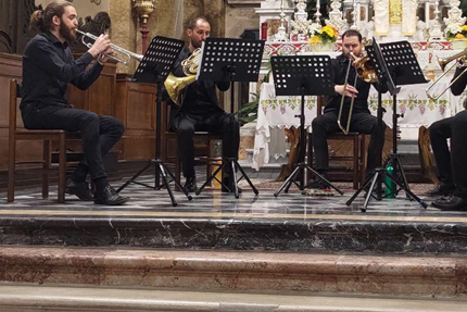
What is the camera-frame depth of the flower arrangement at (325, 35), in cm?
1003.9
